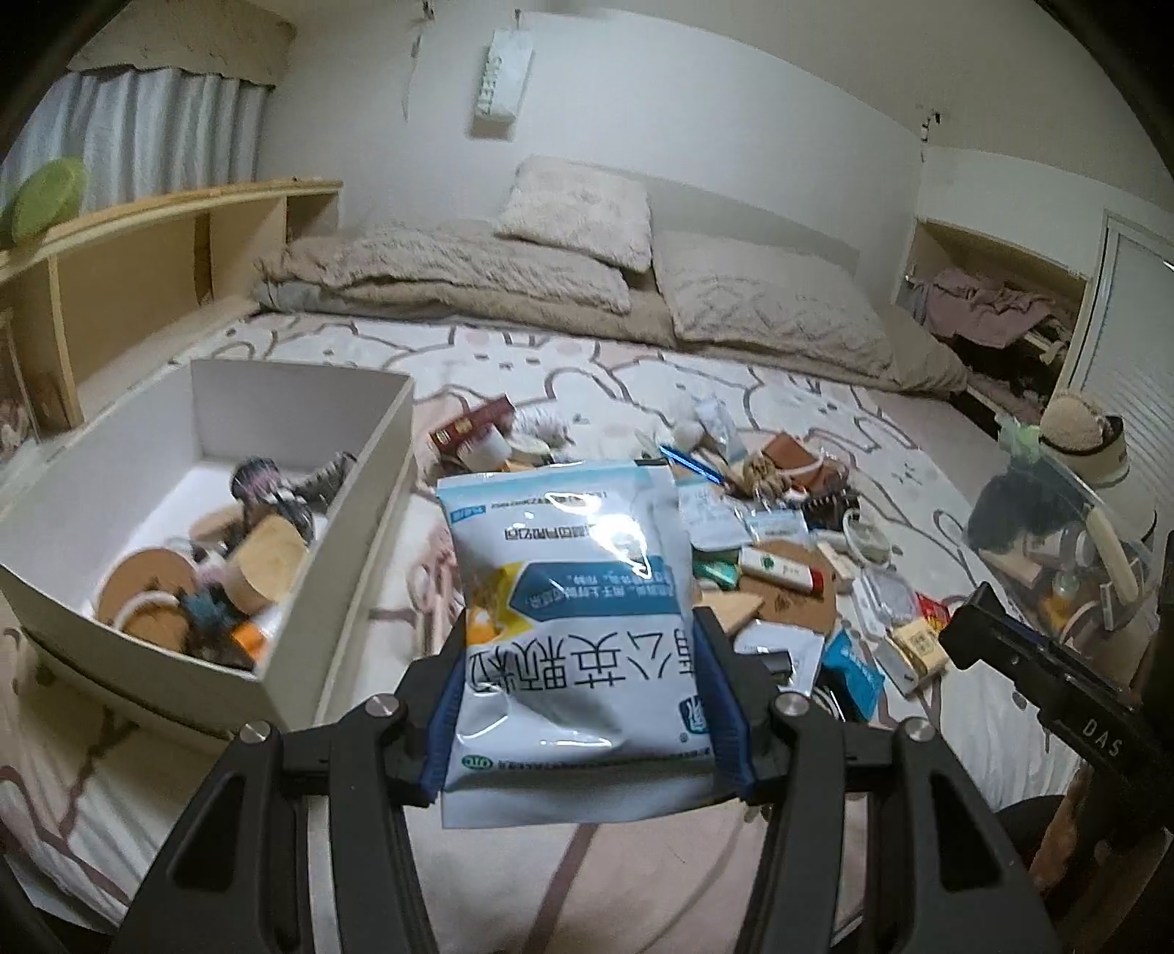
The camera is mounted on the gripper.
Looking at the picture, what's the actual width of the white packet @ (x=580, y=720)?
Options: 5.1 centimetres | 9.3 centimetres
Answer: 5.1 centimetres
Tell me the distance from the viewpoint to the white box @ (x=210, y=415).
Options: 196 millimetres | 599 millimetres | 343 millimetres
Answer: 343 millimetres
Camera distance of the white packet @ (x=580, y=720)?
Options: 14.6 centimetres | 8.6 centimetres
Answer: 8.6 centimetres
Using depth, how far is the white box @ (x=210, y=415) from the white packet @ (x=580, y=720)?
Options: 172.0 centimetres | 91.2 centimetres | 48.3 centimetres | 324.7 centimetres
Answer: 48.3 centimetres
